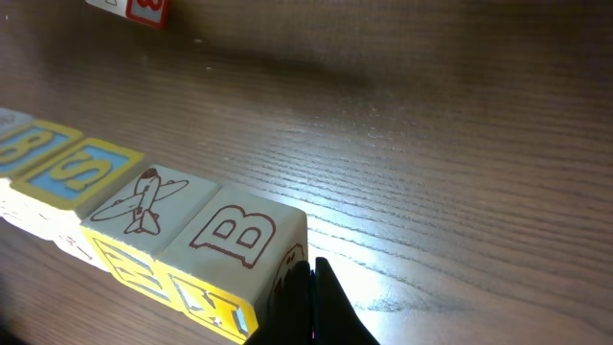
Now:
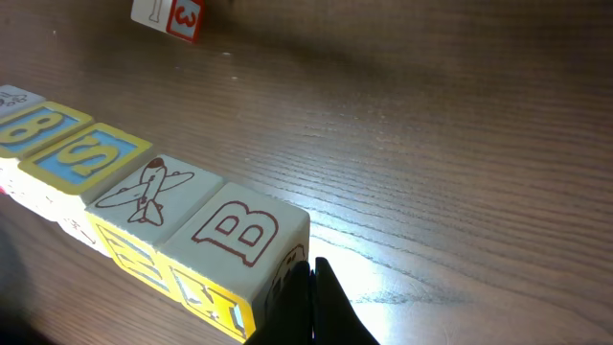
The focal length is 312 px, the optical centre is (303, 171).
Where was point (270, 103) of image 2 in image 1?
[249, 97]
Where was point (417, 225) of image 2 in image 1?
[413, 229]
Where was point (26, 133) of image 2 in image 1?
moved
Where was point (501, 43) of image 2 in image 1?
[509, 24]
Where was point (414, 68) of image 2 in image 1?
[409, 54]
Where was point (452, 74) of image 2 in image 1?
[452, 60]
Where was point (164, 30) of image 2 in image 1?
[123, 14]
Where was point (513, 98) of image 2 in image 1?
[522, 87]
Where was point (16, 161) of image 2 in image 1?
moved
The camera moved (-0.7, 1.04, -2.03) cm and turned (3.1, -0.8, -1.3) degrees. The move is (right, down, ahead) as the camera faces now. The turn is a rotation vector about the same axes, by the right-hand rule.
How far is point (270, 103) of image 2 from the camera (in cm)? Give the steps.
Same point in image 1: (249, 97)
Lens distortion: small
With the camera's turn undone = (249, 97) rotated by (-3.1, 0.8, 1.3) degrees = (256, 114)
Shift in x = 256 - 270 = -14 px
Pixels from centre = 256 - 303 = -47 px
Depth = (focal length * move right - pixels from centre * move ahead) / shift = (312 * (-0.7) - (-47) * (-2.03)) / (-14) = (-218.4 - 95.41) / (-14) = -313.81 / (-14) = 22.4 cm
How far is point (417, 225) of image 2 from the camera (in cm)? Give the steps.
Same point in image 1: (413, 229)
Lens distortion: small
With the camera's turn undone = (413, 229) rotated by (-3.1, 0.8, 1.3) degrees = (418, 250)
Shift in y = 250 - 225 = 25 px
Pixels from centre = 250 - 171 = 79 px
Depth = (focal length * move down - pixels from centre * move ahead) / shift = (312 * 1.04 - 79 * (-2.03)) / 25 = (324.48 - (-160.37)) / 25 = 484.85 / 25 = 19.4 cm
